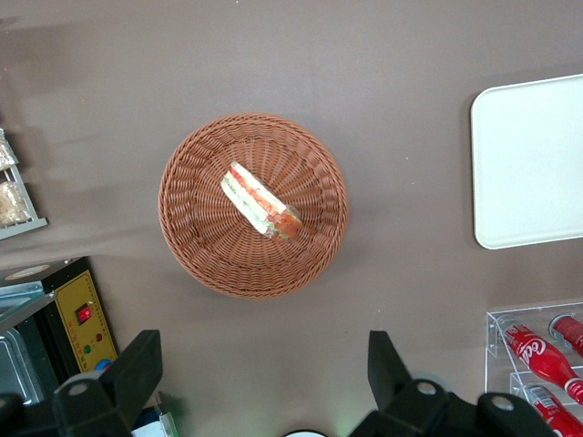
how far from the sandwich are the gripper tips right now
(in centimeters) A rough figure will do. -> 34 cm
